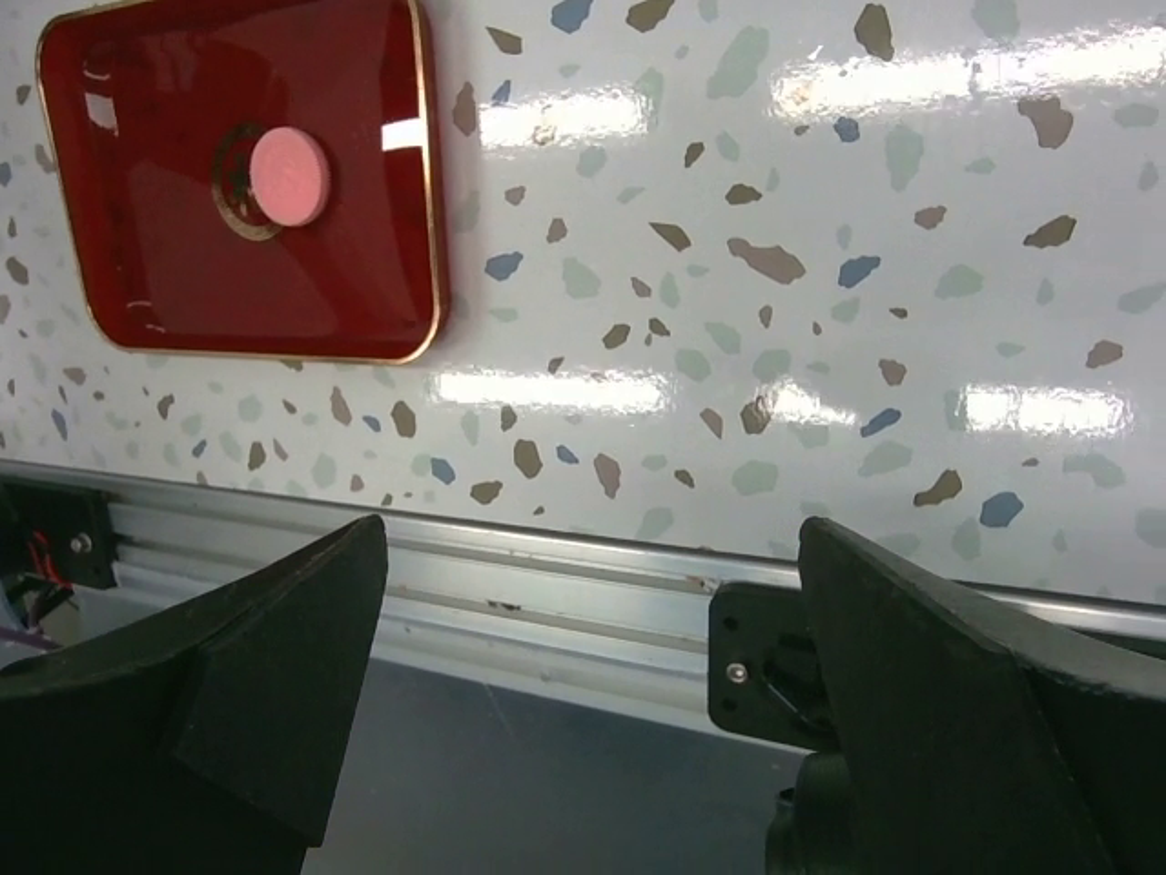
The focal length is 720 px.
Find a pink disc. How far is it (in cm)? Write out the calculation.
Pixel: (288, 163)
Opposite edges: (289, 128), (289, 225)
Size in the image = 225 - 128 = 97 px
Real size ≈ 4.3 cm
Depth = focal length · real size / size in the image = 720 · 4.3 / 97 = 31.9 cm
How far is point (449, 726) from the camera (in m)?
0.40
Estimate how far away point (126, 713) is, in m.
0.07
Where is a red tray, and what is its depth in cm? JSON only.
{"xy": [159, 92], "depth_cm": 36.4}
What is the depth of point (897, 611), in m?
0.10
